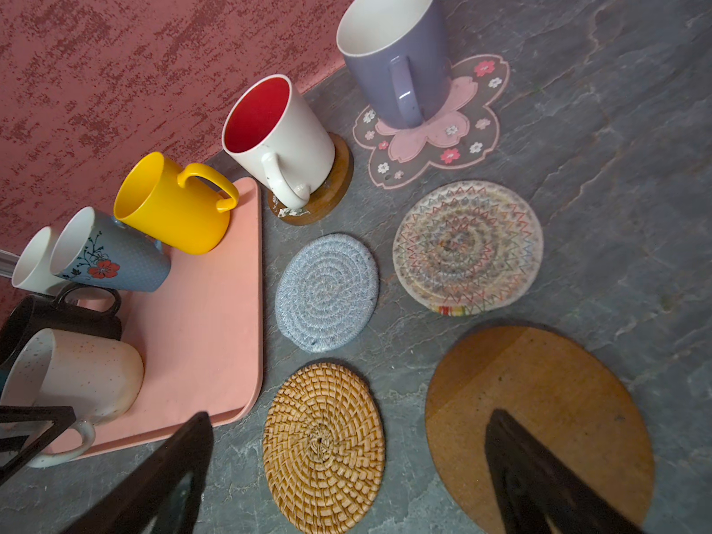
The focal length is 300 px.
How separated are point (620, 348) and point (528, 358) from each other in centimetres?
4.8

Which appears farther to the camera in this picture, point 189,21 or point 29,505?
point 29,505

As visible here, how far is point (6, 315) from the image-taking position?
23.89 inches

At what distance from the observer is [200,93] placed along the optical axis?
1.364 ft

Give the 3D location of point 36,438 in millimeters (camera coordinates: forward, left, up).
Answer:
(242, 266, -134)

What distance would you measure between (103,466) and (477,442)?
1.343ft

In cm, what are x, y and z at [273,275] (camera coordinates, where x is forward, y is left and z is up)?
(31.9, 8.9, -0.8)

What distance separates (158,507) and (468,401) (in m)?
0.17

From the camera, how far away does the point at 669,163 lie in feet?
0.65

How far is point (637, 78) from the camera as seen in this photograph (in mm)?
223

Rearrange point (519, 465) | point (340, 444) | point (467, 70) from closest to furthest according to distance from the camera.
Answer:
point (519, 465), point (340, 444), point (467, 70)

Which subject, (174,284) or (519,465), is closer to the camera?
(519,465)

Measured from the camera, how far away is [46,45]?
1.091ft

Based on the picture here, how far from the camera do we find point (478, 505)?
174 millimetres

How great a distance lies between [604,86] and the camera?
231 mm

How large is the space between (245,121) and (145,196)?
157 mm

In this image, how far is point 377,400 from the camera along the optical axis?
0.23 meters

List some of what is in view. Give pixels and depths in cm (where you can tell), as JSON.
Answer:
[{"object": "black cup", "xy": [29, 323]}, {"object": "light blue cup", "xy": [117, 258], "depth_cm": 34.0}, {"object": "beige woven coaster", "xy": [468, 247], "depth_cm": 23.0}]
